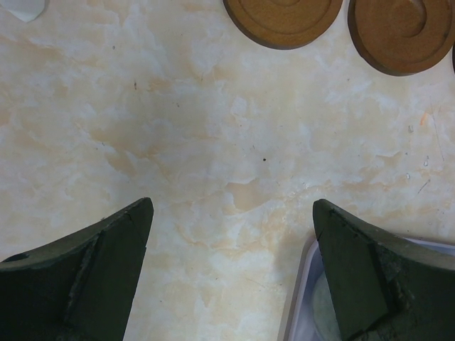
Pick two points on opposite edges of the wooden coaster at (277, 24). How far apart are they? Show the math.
Actual span ≈ 8.5 cm
Edge pixels: (235, 24), (330, 24)
Span in pixels = 330 - 235 = 95 px
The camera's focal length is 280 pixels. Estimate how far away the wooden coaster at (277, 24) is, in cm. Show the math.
Depth = focal length × actual span / span in pixels = 280 × 8.5 / 95 = 25.1 cm
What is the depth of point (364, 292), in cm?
9.1
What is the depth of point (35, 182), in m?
0.225
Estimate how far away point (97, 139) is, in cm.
23.0
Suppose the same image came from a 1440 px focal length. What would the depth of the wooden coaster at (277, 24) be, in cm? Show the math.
Depth = focal length × actual span / span in pixels = 1440 × 8.5 / 95 = 128.8 cm
